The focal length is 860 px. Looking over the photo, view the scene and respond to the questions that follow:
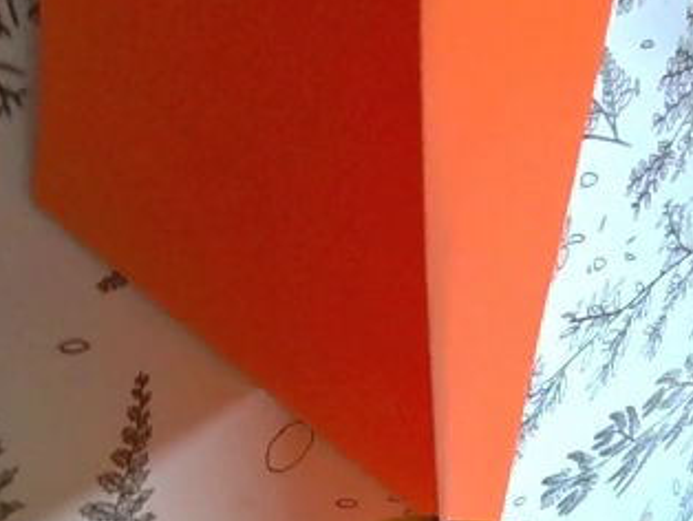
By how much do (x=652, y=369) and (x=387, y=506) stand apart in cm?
10.6

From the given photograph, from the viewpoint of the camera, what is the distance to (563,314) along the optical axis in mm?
170

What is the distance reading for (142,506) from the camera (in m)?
0.10

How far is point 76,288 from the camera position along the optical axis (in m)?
0.09

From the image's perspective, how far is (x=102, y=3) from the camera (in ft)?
0.23

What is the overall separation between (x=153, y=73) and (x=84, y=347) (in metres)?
0.03

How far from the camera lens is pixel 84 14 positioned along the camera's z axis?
72 mm

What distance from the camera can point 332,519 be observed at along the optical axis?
0.14m

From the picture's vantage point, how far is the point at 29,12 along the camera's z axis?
0.07 meters

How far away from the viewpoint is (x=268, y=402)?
115 millimetres

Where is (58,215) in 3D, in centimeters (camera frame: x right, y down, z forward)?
(-2.6, -0.4, 8.2)

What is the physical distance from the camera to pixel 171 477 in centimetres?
10.7

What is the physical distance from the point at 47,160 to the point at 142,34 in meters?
0.02

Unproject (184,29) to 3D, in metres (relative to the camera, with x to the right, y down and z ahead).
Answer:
(-0.012, -0.018, 0.067)

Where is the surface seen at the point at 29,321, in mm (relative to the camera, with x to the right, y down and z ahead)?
(-30, 6, 86)

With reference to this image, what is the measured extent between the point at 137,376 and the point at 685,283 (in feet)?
0.53
